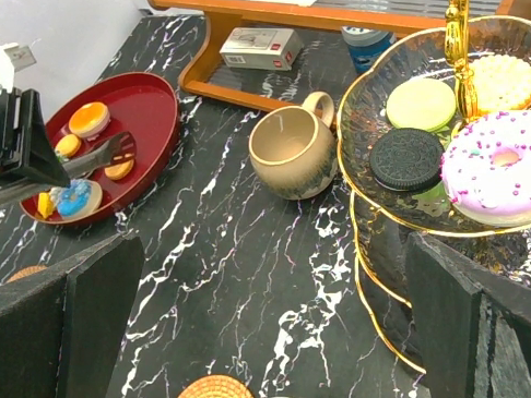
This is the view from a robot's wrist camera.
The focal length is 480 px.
From the end effector fingertips to the dark sandwich cookie it is 15.7 centimeters.
The sideways correction needed to align the end effector with the pink donut is 11.6 centimeters right.
The distance separating the gold-rimmed tiered stand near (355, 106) from the fingertips is 18.5 centimeters.
The approach-axis offset between the TCP and the pink donut is 7.6 centimeters.
